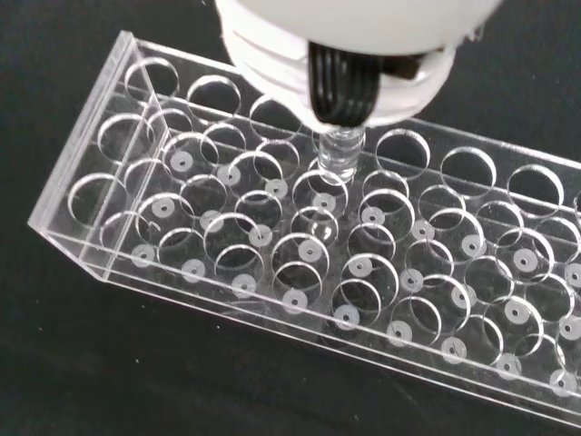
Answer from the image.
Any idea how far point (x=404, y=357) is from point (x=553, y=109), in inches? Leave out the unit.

6.0

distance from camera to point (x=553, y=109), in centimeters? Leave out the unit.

28.8

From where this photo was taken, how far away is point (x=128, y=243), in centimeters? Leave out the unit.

25.0

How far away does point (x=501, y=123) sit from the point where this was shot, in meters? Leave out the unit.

0.284

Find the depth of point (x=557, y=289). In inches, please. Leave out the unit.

10.0

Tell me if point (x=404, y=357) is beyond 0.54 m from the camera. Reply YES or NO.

NO

